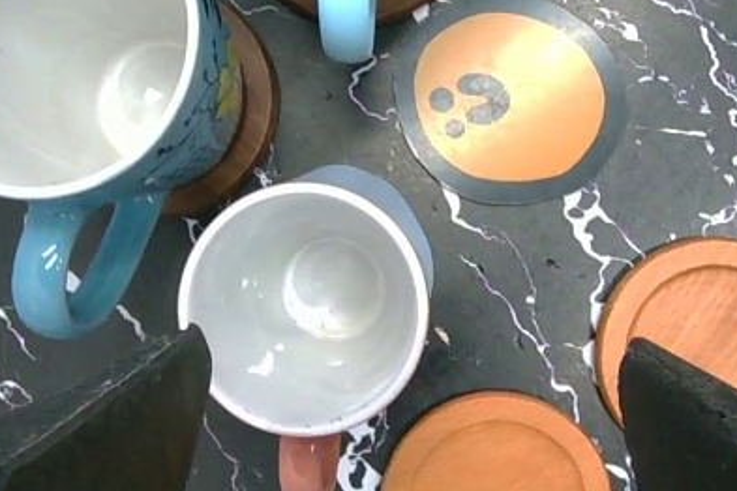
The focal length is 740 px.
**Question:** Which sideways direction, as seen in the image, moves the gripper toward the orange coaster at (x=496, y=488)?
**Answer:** right

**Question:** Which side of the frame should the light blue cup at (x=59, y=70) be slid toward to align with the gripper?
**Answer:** right

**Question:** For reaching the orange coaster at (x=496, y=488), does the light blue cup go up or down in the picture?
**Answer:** down

